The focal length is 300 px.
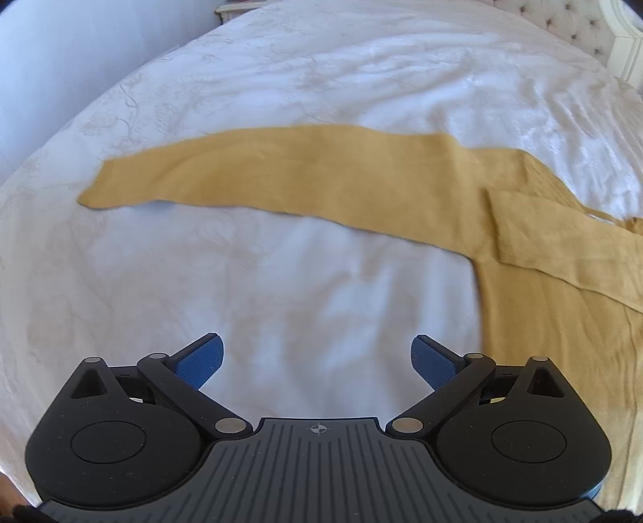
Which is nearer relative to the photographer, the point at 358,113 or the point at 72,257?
the point at 72,257

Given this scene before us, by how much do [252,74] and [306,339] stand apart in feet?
1.289

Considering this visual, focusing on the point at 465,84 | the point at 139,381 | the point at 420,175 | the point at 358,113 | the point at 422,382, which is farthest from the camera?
the point at 465,84

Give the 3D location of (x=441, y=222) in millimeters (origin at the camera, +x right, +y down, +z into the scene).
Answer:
(112, -41, 254)

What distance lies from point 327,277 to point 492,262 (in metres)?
0.151

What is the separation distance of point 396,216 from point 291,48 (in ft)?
1.355

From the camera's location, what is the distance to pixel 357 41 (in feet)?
1.514

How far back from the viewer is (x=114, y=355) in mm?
163

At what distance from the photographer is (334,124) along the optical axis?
0.318 m

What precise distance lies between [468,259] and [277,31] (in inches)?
23.19

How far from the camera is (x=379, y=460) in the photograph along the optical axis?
5.0 cm

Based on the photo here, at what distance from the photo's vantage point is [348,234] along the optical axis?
247 millimetres

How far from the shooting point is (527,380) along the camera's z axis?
0.069m

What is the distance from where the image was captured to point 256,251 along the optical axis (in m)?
0.237

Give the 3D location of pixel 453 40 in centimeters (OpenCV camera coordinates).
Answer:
(33.5, -56.0, 52.1)

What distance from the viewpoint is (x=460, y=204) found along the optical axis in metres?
0.263

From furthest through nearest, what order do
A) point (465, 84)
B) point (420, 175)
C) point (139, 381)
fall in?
1. point (465, 84)
2. point (420, 175)
3. point (139, 381)

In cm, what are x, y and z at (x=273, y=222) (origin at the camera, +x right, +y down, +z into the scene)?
(-3.8, -3.9, 25.1)

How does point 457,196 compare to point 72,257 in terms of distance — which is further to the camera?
point 457,196

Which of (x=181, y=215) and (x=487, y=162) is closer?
(x=181, y=215)

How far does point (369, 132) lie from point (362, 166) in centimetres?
6.0

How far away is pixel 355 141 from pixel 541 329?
0.263 metres

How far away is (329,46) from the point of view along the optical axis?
1.457 feet
